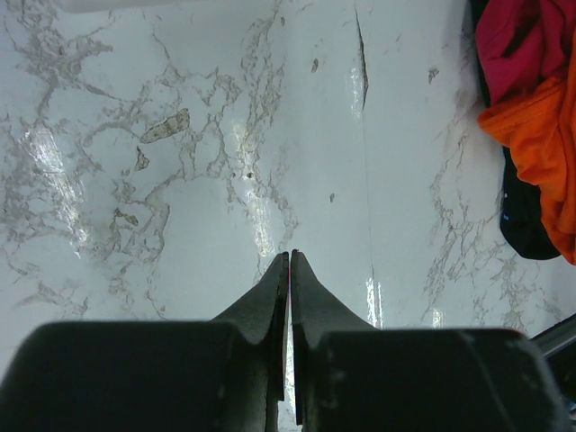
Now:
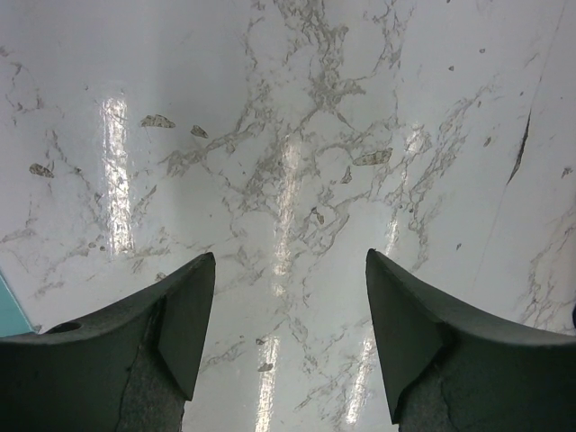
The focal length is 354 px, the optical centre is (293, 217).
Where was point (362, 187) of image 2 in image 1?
[169, 167]
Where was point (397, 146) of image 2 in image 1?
[192, 103]
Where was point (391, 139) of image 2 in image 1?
[181, 98]
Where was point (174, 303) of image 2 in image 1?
on the gripper
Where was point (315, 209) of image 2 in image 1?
[118, 211]
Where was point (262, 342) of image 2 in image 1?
hidden
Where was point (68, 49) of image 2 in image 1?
out of view
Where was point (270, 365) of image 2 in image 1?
hidden
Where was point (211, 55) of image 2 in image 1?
out of view
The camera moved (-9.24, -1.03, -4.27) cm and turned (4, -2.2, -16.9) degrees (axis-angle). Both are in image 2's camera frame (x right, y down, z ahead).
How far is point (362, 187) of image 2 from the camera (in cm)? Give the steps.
Match in image 1: (169, 167)
Lens distortion: small
Corrected for the turn = (169, 167) rotated by (-4, 2.2, 16.9) degrees = (201, 161)
Shift in x = 201 − 362 = -161 px
Pixels from centre = 201 − 293 = -92 px
Depth = (focal length × move right − pixels from centre × move ahead) ÷ shift = (354 × (-9.24) − (-92) × (-4.27)) ÷ (-161) = (-3270.96 − 392.84) ÷ (-161) = -3663.8 ÷ (-161) = 22.8 cm
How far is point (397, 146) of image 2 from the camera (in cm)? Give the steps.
Match in image 1: (192, 103)
Lens distortion: small
Corrected for the turn = (192, 103) rotated by (-4, 2.2, 16.9) degrees = (241, 109)
Shift in x = 241 − 397 = -156 px
Pixels from centre = 241 − 293 = -52 px
Depth = (focal length × move right − pixels from centre × move ahead) ÷ shift = (354 × (-9.24) − (-52) × (-4.27)) ÷ (-156) = (-3270.96 − 222.04) ÷ (-156) = -3493 ÷ (-156) = 22.4 cm
